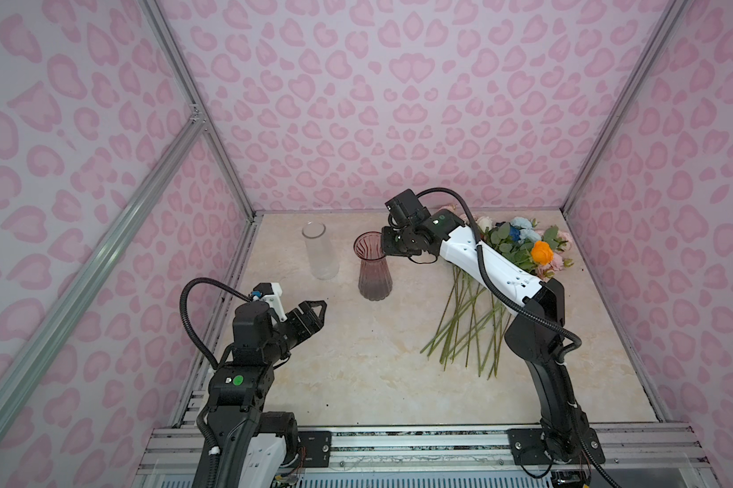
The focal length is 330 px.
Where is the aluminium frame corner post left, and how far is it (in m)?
(170, 48), 0.807 m
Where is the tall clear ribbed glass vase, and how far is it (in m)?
(313, 230), 0.921 m
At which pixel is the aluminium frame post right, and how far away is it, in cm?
(595, 159), 106.6 cm
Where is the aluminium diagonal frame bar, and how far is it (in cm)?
(60, 311), 54.1 cm
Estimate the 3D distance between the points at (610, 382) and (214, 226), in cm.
121.1
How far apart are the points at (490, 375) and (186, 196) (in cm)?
95.0
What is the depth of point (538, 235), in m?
1.055
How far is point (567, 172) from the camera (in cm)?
115.1
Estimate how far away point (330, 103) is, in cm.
96.3
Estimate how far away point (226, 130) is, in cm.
101.0
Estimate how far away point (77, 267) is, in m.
0.601
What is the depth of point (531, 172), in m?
1.145
